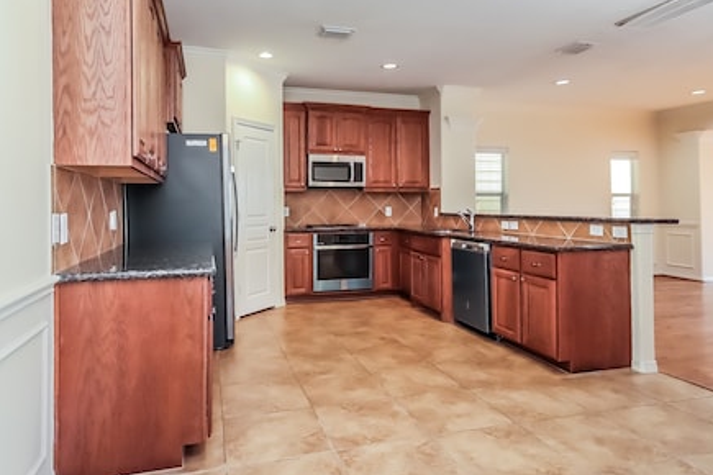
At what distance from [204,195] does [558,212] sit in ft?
18.4

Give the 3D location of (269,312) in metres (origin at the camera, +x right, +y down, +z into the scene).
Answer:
(-0.91, 0.77, 4.90)

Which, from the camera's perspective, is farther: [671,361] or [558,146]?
[558,146]

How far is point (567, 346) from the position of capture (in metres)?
3.15

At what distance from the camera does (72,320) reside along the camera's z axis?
1.81 meters

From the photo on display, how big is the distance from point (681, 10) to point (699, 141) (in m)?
4.32

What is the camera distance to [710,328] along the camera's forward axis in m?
4.35

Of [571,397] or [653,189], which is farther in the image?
[653,189]

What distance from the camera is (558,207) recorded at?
7160mm

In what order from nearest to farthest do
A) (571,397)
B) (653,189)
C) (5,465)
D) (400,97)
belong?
(5,465) → (571,397) → (400,97) → (653,189)

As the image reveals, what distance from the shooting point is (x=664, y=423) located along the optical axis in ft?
8.00

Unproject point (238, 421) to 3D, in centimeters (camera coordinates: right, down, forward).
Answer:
(-61, 94, 241)

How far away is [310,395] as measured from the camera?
9.03ft

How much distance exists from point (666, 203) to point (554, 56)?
4.17 m

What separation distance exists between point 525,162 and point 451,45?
129 inches

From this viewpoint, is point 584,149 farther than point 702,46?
Yes

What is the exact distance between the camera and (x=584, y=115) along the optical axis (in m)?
7.22

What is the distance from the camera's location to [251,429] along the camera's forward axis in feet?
7.61

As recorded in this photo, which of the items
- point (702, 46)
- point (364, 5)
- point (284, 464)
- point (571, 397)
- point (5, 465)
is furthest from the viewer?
point (702, 46)

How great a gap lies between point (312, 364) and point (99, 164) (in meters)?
2.00

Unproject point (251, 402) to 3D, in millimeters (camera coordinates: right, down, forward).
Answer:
(-593, 923, 2650)

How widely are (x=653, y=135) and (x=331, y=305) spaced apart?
5911mm

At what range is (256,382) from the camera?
9.68 feet
